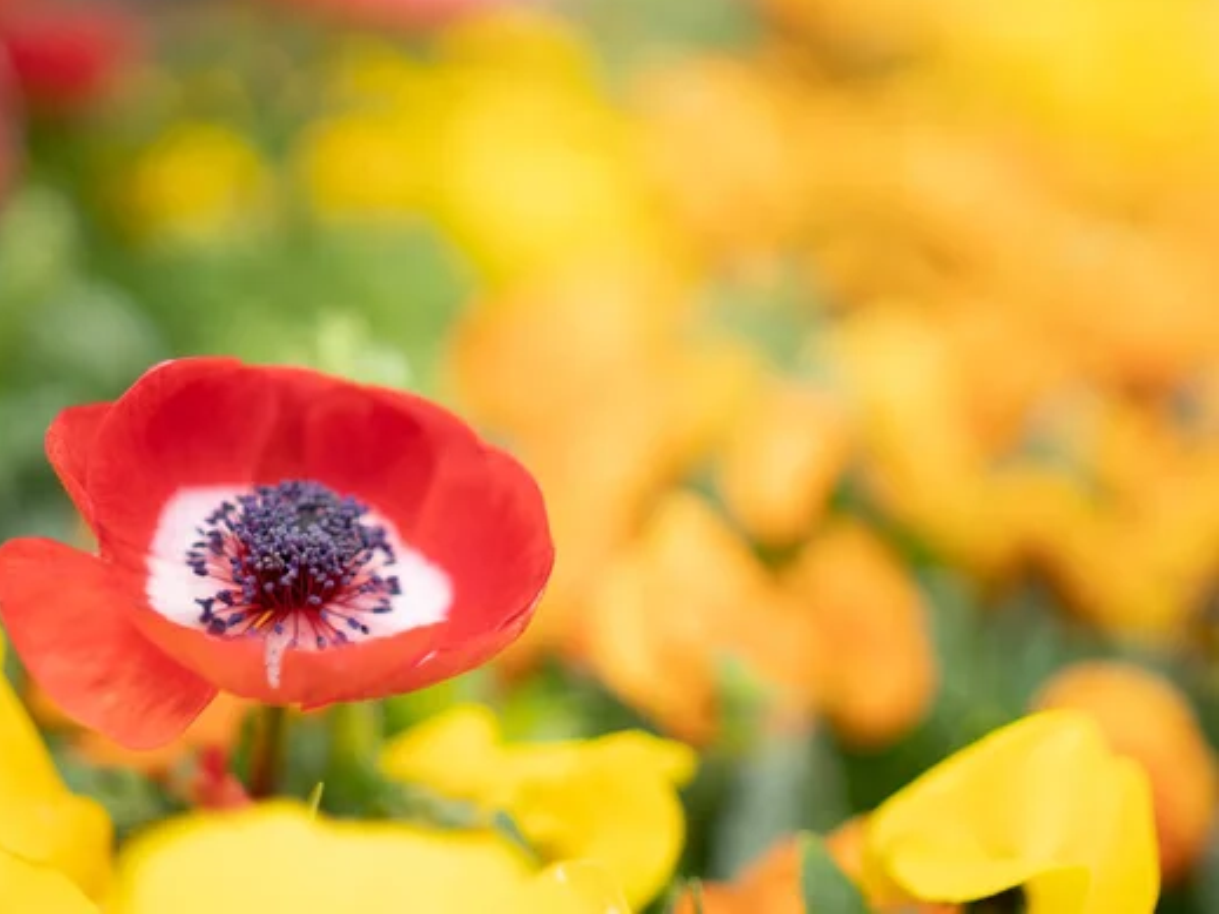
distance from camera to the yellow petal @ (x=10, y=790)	266mm
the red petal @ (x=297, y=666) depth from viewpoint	242mm
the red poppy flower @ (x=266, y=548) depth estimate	275mm
